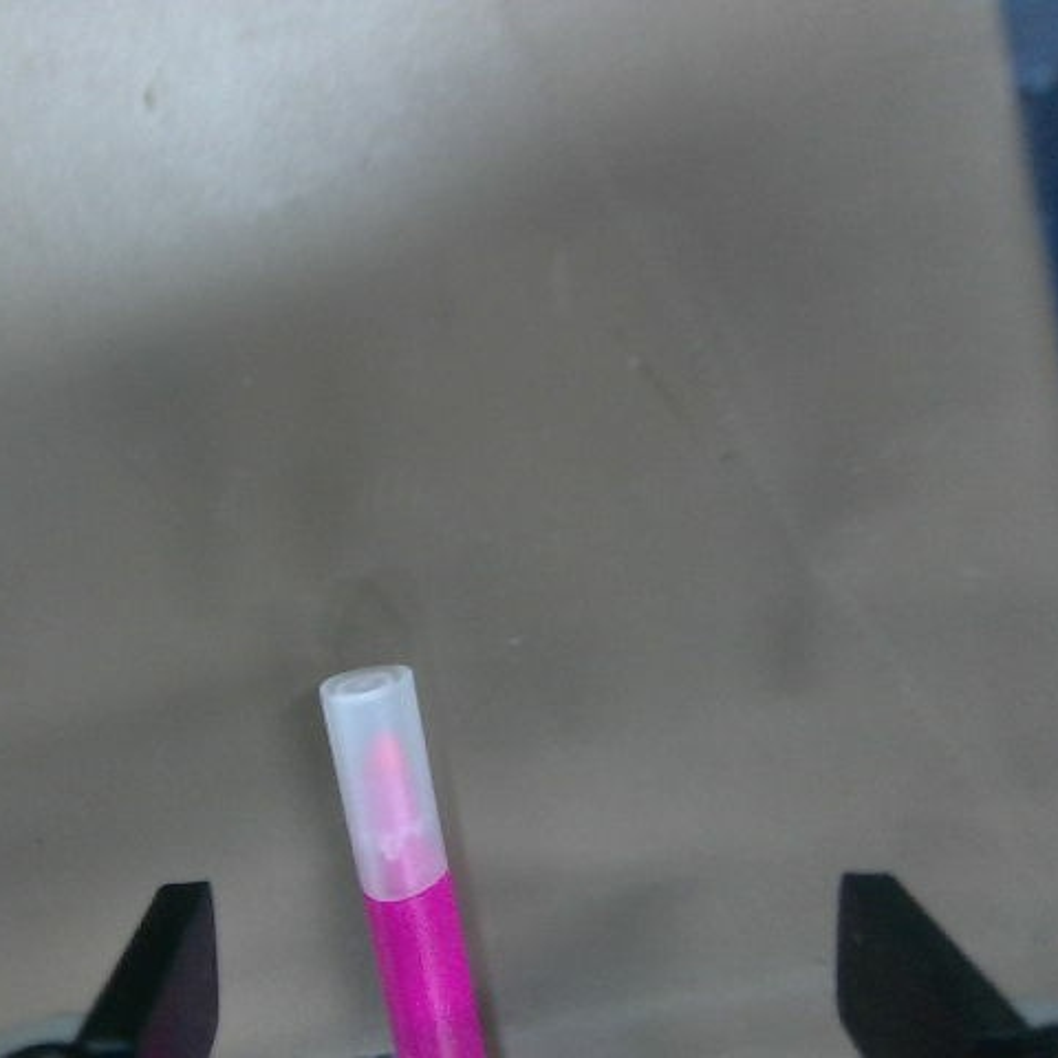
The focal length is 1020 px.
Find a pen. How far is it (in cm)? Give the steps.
Location: (369, 704)
Opposite edges: (357, 875), (446, 858)
Apparent size = √((446 - 357)² + (875 - 858)²) = 91 px
Real size ≈ 1.5 cm
Distance from the camera = focal length × real size / apparent size = 1020 × 1.5 / 91 = 16.8 cm
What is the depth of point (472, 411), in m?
0.163
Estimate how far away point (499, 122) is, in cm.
15.4
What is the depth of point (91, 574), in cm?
17.7
